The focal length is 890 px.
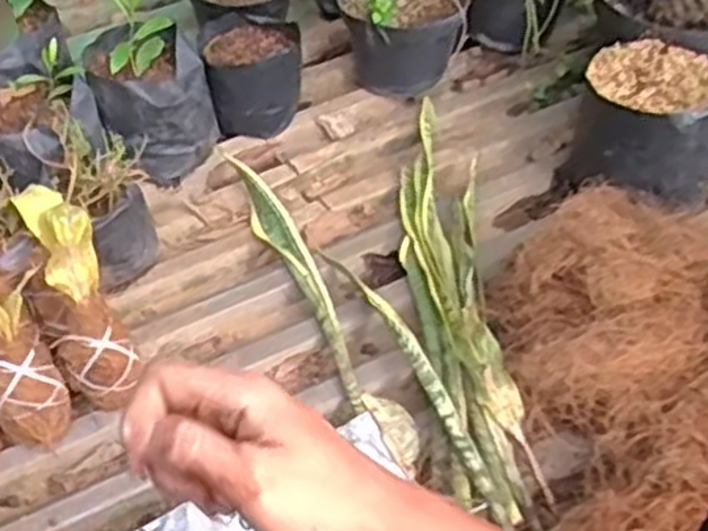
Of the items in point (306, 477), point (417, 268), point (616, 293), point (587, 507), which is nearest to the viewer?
point (306, 477)

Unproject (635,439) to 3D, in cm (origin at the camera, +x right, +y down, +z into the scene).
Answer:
(24.3, 15.5, 82.9)

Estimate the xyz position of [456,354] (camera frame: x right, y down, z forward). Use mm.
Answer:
(99, 90, 921)

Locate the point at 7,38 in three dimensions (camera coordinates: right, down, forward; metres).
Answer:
(-0.427, -0.279, 1.049)

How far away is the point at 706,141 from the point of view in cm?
102.6

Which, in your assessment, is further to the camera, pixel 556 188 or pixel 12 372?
pixel 556 188

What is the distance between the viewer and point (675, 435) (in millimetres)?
815

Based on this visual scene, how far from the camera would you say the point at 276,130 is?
1.192 metres

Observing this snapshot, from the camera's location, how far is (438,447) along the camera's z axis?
877mm

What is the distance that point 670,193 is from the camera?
3.432 ft

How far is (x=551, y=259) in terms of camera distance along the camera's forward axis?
0.883 m

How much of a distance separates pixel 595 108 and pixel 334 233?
32.2 cm

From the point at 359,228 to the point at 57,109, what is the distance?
0.385 m

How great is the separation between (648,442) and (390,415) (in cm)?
23.4

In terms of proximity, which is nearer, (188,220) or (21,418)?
(21,418)

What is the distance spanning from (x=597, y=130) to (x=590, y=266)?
241 mm

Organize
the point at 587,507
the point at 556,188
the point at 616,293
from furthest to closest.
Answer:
the point at 556,188 > the point at 616,293 > the point at 587,507

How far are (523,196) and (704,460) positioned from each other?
42.8 cm

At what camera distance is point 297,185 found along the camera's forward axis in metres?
1.141

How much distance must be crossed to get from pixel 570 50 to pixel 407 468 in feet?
2.075

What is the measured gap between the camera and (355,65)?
3.977 feet

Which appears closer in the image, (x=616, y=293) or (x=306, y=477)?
(x=306, y=477)

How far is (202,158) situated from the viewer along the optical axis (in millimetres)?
1136
